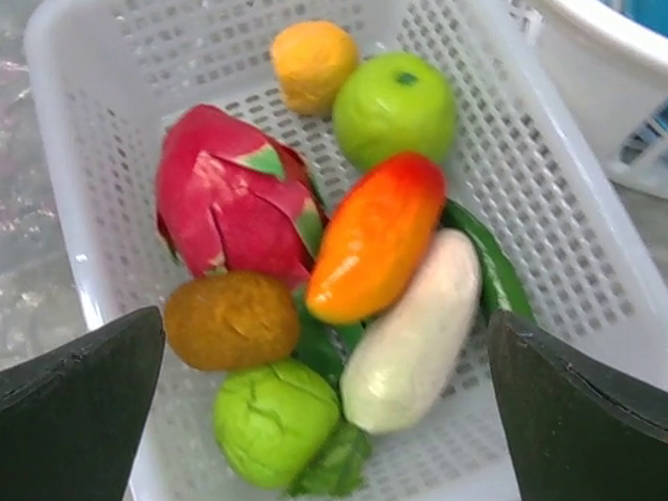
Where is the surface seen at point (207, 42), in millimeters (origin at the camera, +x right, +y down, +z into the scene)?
(-87, -142, 393)

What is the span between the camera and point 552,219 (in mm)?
320

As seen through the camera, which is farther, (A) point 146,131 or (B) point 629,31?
(A) point 146,131

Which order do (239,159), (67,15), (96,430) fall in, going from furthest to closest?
(67,15) > (239,159) > (96,430)

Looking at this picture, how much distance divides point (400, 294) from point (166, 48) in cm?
22.8

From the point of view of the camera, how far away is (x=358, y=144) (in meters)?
0.357

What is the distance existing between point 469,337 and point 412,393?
77mm

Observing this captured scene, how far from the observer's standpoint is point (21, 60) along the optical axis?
0.457 m

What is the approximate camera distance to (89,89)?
0.345 metres

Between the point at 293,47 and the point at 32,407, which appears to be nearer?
the point at 32,407

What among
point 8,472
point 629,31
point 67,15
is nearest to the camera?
point 8,472

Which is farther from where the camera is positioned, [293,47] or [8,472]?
[293,47]

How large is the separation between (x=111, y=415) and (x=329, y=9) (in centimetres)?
35.3

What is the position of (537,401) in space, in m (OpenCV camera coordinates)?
(0.040, 0.030, 0.111)

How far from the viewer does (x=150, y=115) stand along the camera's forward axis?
411 mm

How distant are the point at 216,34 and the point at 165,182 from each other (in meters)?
0.132

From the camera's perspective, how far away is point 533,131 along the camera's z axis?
316mm

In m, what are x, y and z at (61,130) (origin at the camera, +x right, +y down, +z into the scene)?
(-0.149, -0.066, 0.313)

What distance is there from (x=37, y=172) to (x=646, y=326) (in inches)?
16.22

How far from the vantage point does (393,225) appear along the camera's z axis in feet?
0.997

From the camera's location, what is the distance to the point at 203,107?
1.125 ft

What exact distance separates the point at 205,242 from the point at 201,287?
2.8 centimetres

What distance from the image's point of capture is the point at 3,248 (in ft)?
1.335
